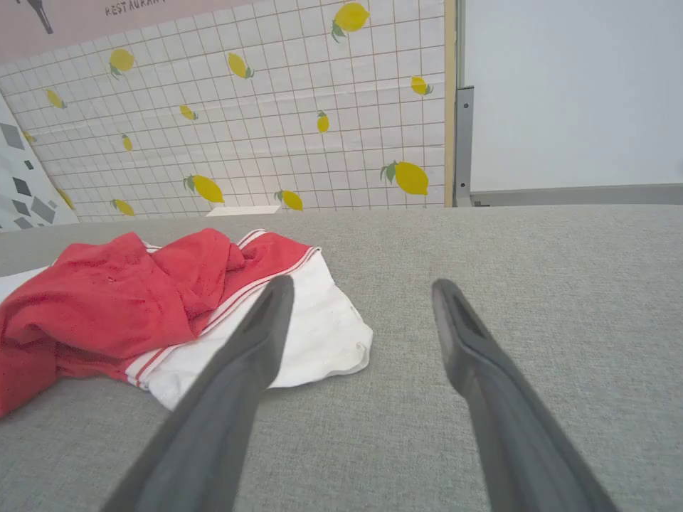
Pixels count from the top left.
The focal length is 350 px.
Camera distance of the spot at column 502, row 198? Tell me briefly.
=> In this image, the depth of the spot at column 502, row 198 is roughly 101.1 cm.
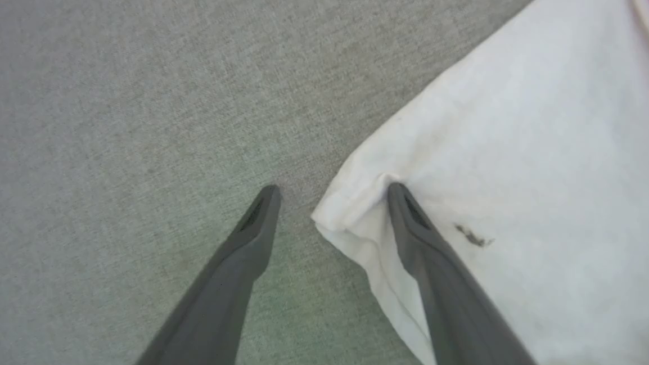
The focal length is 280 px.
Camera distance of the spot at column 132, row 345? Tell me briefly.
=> In this image, the depth of the spot at column 132, row 345 is roughly 12.1 cm.
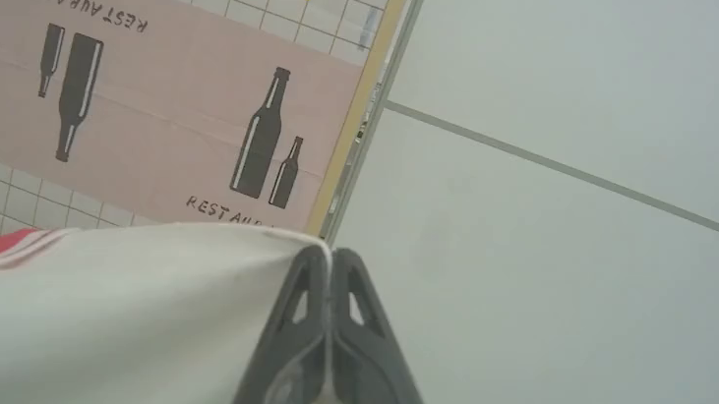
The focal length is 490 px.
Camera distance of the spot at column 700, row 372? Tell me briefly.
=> In this image, the depth of the spot at column 700, row 372 is roughly 90.7 cm.
